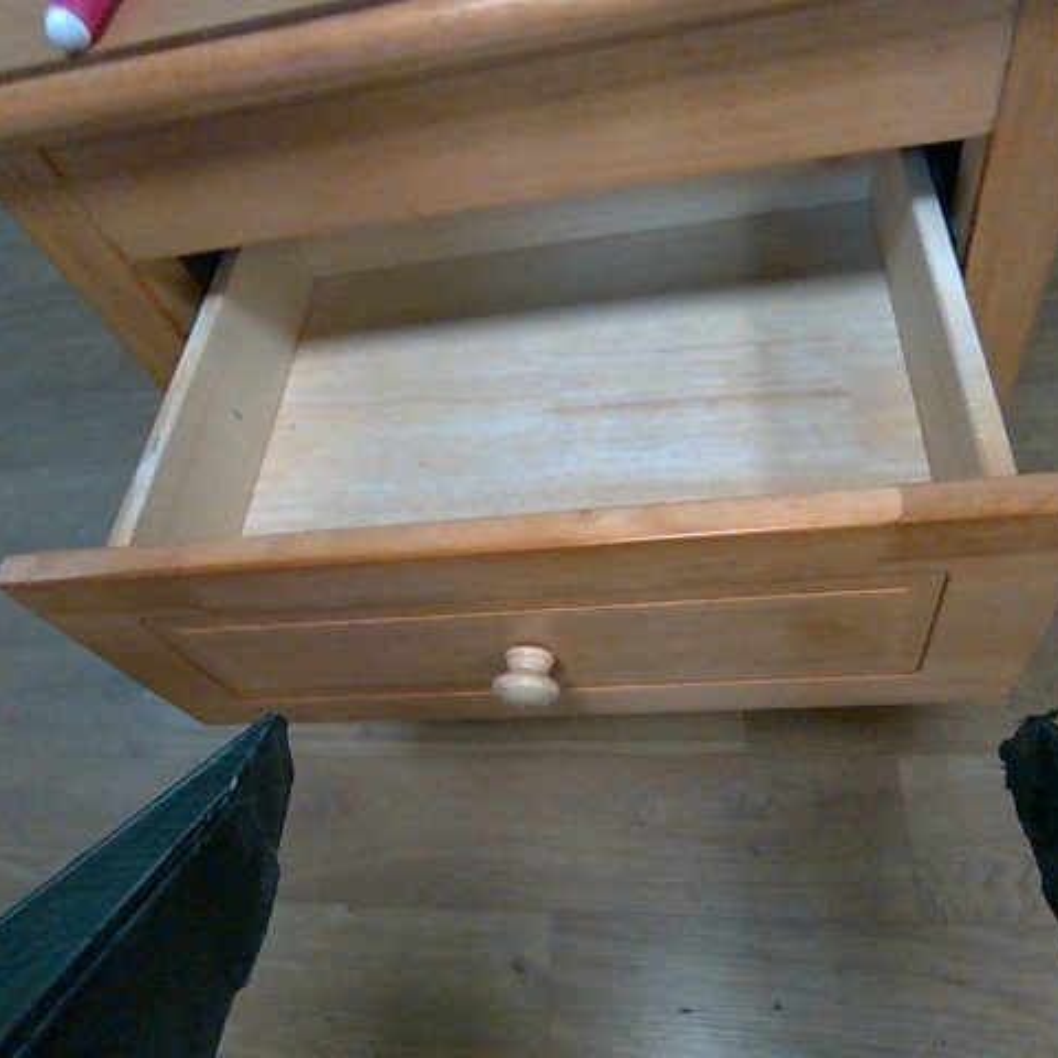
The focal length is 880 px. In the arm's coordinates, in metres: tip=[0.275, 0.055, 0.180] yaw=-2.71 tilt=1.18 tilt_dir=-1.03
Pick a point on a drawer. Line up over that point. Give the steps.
Drawer: at (583, 430)
Spot straight below the gripper: below the image
Offset right in the image: about -0.052 m
Offset up in the image: about 0.261 m
Image right, in the arm's axes = (cos(yaw), sin(yaw)) = (cos(-2.71), sin(-2.71)) = (-0.908, -0.418)
Image up, in the arm's axes = (-sin(yaw), cos(yaw)) = (0.418, -0.908)
Move = offset right * image right + offset up * image up = -0.052 * (-0.908, -0.418) + 0.261 * (0.418, -0.908) = (0.156, -0.215) m
New position = tip + move = (0.275, 0.055) + (0.156, -0.215) = (0.431, -0.160) m
Length of the move = sqrt(0.156^2 + (-0.215)^2) = 0.266 m
Lined up before moving (within 0.02 m)? 0.266 >= 0.02, so no
